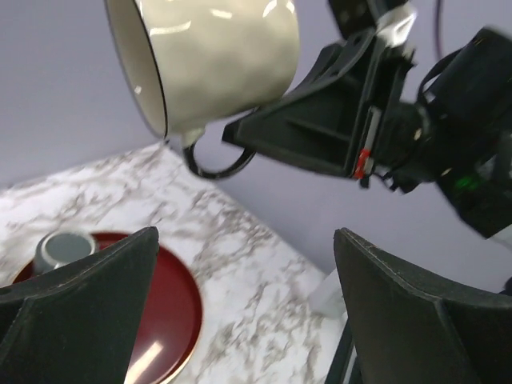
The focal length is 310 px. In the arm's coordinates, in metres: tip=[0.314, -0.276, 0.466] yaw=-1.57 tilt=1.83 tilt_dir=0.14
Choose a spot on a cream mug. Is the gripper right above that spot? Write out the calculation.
Cream mug: pixel (203, 62)
Spot straight below the gripper: below the picture
Offset right in the picture ≈ -0.047 m
Offset up in the picture ≈ 0.035 m
Picture right, in the arm's axes = (cos(yaw), sin(yaw)) = (cos(-1.57), sin(-1.57)) = (0.001, -1.000)
Picture up, in the arm's axes = (-sin(yaw), cos(yaw)) = (1.000, 0.001)
Move = offset right · picture right + offset up · picture up = -0.047 · (0.001, -1.000) + 0.035 · (1.000, 0.001) = (0.035, 0.047) m
Target = tip + move = (0.314, -0.276) + (0.035, 0.047) = (0.349, -0.229) m
Distance to move = √(0.035² + 0.047²) = 0.059 m
Lined up (within 0.02 m)? 0.059 ≥ 0.02, so no
